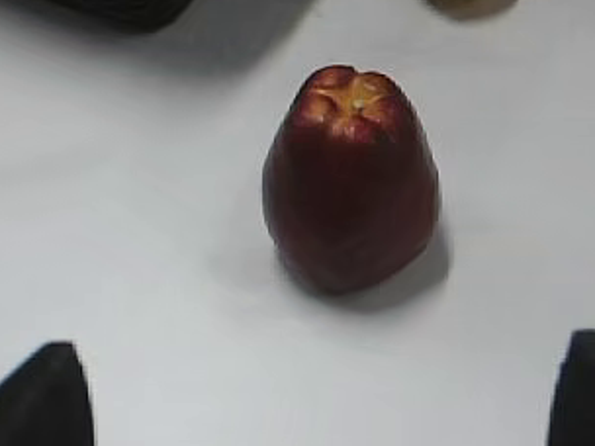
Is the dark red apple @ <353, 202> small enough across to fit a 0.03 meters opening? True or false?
false
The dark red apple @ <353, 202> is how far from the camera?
34.0 centimeters from the camera.
